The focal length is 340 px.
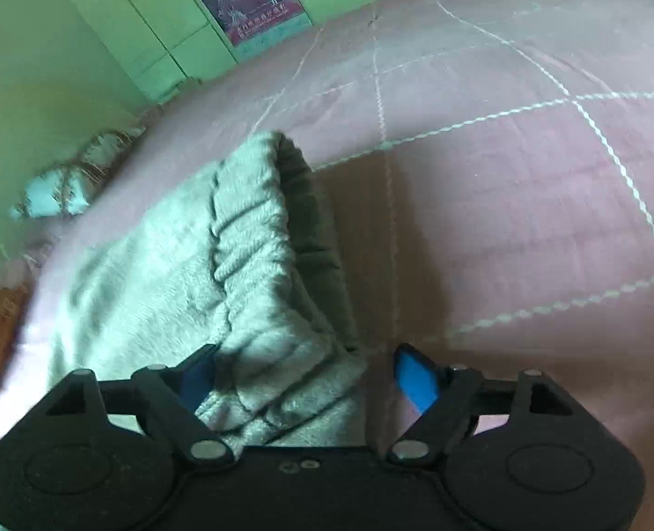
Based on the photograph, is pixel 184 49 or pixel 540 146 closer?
pixel 540 146

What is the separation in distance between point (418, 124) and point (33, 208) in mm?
1051

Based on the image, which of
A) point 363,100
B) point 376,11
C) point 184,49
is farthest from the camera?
point 184,49

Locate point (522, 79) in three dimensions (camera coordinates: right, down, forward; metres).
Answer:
(0.214, -0.202, 0.288)

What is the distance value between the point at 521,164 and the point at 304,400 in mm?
225

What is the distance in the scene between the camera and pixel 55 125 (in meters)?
1.05

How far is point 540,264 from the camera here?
0.17 metres

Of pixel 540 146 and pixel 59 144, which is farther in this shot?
pixel 59 144

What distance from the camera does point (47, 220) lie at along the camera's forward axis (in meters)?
0.76

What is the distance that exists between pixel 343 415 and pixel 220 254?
10.6 centimetres

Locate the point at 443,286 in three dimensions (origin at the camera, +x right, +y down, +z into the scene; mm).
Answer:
(69, 12, 196)

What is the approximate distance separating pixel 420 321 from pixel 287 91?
0.50 m

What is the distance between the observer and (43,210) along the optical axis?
28.90 inches

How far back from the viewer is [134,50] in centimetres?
139.2

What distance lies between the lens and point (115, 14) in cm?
119.8

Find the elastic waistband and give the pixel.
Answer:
[250, 216]

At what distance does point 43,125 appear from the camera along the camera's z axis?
3.243 feet

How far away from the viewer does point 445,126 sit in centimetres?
28.8
